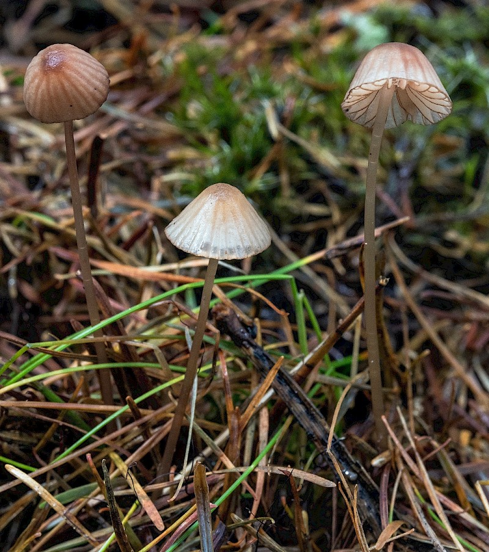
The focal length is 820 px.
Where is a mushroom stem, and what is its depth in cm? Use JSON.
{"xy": [370, 257], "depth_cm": 11.9}
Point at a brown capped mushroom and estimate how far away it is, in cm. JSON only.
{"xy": [378, 109], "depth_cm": 11.6}
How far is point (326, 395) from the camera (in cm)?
13.7
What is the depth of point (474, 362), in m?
0.160
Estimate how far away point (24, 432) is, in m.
0.130
